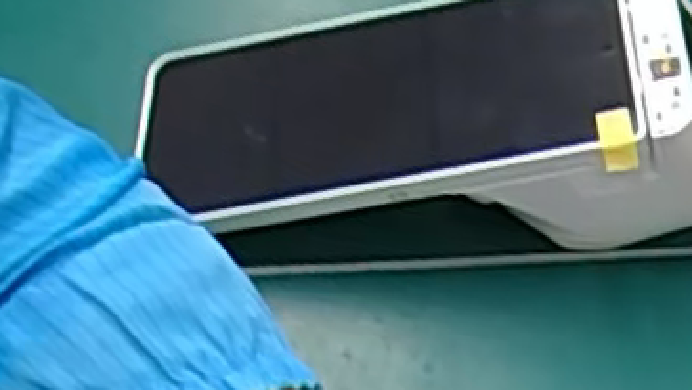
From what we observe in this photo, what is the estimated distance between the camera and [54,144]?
0.350 metres

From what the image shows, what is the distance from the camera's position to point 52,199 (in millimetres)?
335

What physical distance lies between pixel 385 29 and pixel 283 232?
0.269ft

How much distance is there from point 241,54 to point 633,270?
15.8 centimetres

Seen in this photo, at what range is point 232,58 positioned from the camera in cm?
44.6

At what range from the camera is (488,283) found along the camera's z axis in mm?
417

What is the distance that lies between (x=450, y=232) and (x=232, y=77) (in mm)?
98

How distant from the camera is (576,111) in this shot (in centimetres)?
38.4

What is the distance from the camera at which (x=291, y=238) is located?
0.407 m

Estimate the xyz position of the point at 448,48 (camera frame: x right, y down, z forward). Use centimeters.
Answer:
(3.5, -4.9, 41.7)

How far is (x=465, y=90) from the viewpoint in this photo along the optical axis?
15.98 inches

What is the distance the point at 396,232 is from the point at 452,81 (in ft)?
0.175

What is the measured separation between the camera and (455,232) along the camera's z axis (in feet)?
1.334

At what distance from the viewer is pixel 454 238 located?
0.408 meters

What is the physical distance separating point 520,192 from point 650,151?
42mm

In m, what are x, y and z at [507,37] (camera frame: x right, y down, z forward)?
(0.054, -0.052, 0.408)

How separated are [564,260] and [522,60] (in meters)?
0.070

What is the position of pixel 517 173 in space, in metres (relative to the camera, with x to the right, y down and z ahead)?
(0.053, -0.007, 0.377)
